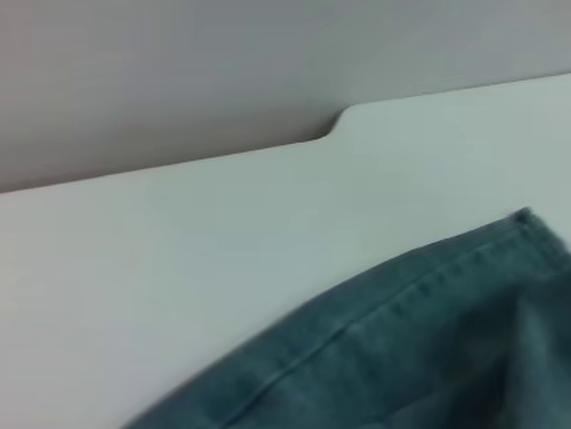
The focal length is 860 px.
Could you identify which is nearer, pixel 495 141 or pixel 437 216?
pixel 437 216

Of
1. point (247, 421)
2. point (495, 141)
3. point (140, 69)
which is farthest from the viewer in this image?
point (495, 141)

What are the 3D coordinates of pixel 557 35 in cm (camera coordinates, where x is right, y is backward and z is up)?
(21.9, -69.4, 14.4)

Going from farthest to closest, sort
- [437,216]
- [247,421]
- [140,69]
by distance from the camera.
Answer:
[437,216] > [140,69] > [247,421]

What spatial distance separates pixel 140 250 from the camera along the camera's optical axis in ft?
1.316

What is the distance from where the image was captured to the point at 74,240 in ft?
1.273

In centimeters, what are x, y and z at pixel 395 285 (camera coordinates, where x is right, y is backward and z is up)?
(5.9, -45.7, -3.8)

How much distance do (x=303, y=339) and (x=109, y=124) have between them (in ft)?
0.476

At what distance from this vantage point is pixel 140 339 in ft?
1.200

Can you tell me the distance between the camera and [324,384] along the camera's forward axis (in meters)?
0.384

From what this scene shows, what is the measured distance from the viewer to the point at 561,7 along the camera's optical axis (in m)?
0.654

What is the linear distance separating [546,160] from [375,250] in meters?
0.227

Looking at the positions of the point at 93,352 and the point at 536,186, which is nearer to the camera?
the point at 93,352

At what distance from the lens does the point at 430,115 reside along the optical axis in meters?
0.614

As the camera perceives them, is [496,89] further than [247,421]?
Yes

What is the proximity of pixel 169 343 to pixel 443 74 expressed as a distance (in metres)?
0.338

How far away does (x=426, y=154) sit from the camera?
0.574 m

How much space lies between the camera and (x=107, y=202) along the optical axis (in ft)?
1.355

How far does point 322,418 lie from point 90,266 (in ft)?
0.398

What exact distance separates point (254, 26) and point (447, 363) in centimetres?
19.7

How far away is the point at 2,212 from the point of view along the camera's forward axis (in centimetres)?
38.1

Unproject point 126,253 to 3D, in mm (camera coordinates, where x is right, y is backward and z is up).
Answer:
(-73, -396, -18)
